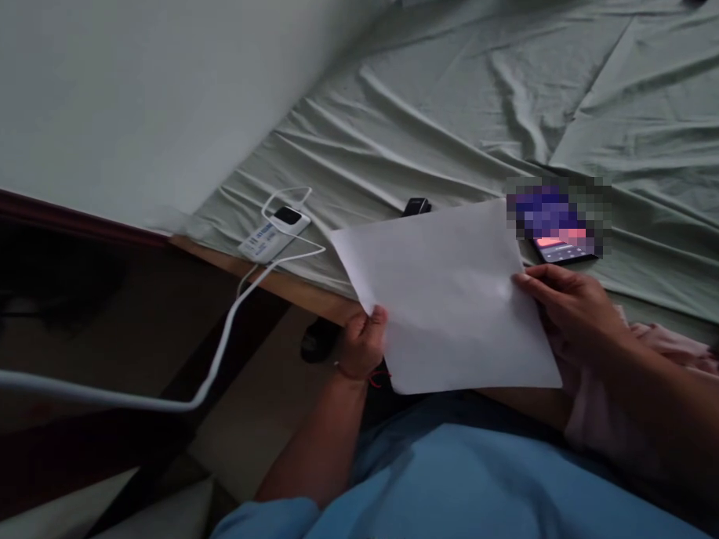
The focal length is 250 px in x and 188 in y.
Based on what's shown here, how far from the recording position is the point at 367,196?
0.483 meters

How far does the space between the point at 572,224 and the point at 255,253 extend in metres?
0.535

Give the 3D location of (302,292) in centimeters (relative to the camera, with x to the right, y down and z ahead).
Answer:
(-9.5, 5.4, 46.8)

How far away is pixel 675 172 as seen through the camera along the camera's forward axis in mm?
248

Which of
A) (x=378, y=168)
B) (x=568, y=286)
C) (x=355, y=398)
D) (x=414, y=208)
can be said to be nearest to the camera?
(x=568, y=286)

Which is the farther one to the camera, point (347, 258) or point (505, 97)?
point (505, 97)

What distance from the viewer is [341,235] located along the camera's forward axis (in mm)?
302

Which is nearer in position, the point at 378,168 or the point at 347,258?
the point at 347,258

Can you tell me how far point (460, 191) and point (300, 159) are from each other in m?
0.398

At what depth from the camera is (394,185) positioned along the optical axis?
45.7 cm

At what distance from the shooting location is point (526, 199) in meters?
0.320

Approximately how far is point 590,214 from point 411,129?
0.416m

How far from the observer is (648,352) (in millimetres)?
170

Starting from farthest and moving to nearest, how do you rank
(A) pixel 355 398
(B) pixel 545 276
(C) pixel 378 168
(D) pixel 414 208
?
(C) pixel 378 168 > (D) pixel 414 208 > (A) pixel 355 398 > (B) pixel 545 276

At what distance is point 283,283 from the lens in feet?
1.630

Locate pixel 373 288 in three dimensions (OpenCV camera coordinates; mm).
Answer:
(18, 32, 313)

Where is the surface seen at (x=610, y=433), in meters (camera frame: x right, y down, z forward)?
(0.263, 0.232, 0.204)

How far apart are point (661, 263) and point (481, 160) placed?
0.338m

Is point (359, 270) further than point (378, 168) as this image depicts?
No

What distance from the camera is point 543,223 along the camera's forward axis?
30.6 cm

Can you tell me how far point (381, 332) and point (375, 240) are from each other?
147mm

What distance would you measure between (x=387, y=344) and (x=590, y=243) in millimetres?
329

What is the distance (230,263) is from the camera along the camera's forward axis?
613 millimetres
